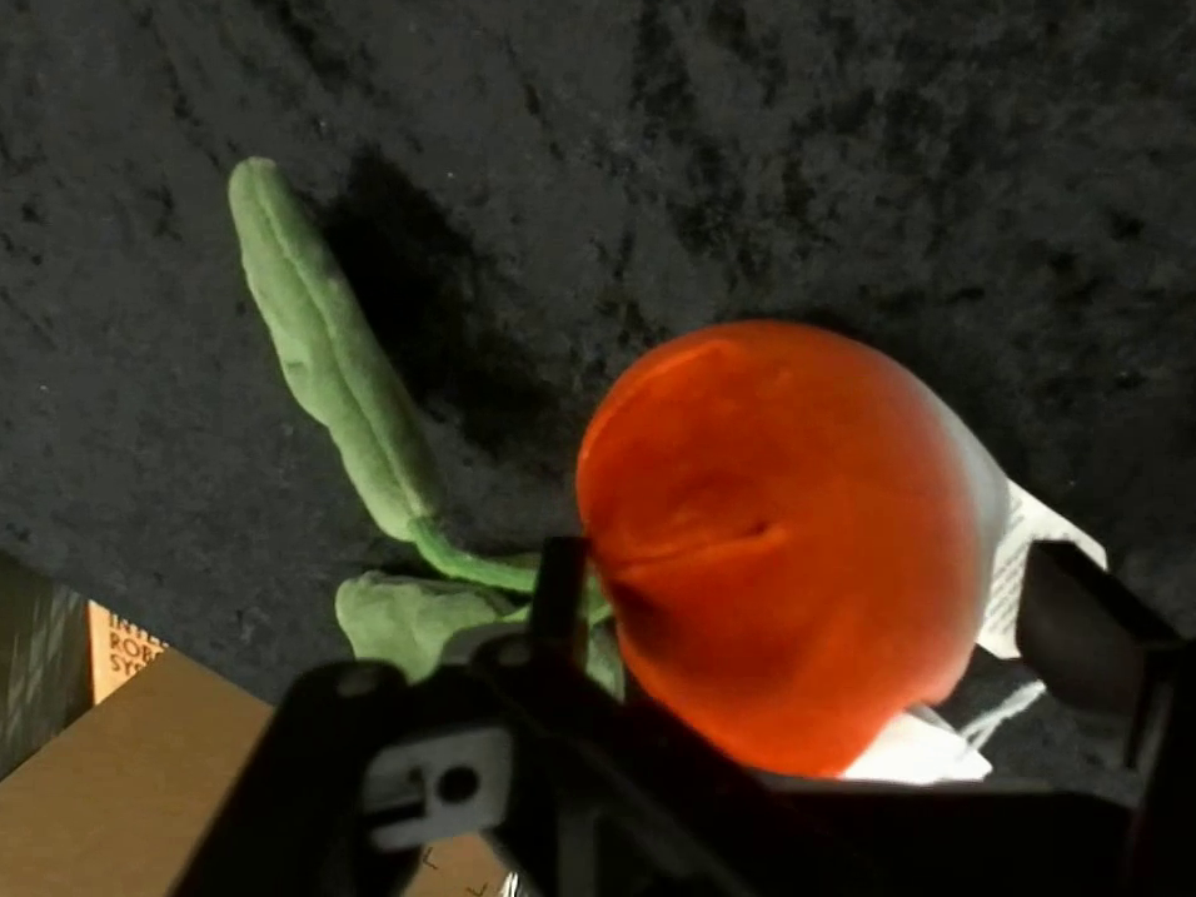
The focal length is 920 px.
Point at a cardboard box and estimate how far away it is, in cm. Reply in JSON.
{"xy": [109, 798], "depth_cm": 65.8}
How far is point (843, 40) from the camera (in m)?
0.174
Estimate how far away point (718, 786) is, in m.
0.087
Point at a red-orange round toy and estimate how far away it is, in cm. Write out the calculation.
Location: (771, 497)
Edge pixels: (616, 381), (950, 691)
Span in pixels = √((950 - 616)² + (691 - 381)²) = 456 px
Physical span ≈ 7.8 cm
Depth = focal length · physical span / span in pixels = 920 · 7.8 / 456 = 15.7 cm
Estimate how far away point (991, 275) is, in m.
0.183
